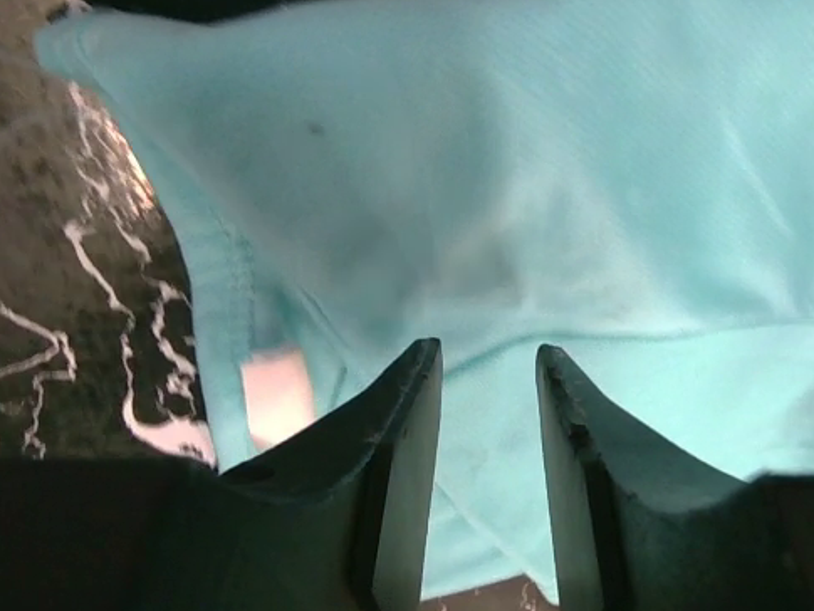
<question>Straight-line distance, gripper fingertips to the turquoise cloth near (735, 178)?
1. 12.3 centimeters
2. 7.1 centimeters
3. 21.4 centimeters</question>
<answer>2.</answer>
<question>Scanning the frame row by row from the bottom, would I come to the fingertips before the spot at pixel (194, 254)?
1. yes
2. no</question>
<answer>1.</answer>
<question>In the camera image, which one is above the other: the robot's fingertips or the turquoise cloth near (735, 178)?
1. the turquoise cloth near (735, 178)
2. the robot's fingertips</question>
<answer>1.</answer>
